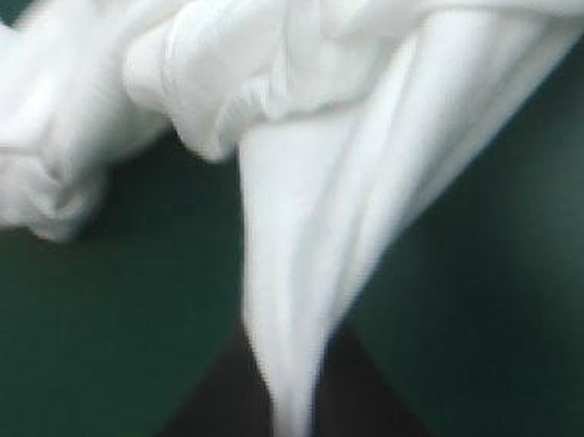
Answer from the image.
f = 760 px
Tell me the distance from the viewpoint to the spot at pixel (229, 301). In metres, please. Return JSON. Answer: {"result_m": 0.266}
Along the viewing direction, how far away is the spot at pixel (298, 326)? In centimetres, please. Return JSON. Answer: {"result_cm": 10.6}
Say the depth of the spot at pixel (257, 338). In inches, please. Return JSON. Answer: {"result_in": 4.0}
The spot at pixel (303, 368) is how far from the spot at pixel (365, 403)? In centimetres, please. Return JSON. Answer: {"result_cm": 1.2}
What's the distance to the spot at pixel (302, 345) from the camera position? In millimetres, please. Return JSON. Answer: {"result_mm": 102}
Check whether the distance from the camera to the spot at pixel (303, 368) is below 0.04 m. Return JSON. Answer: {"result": false}
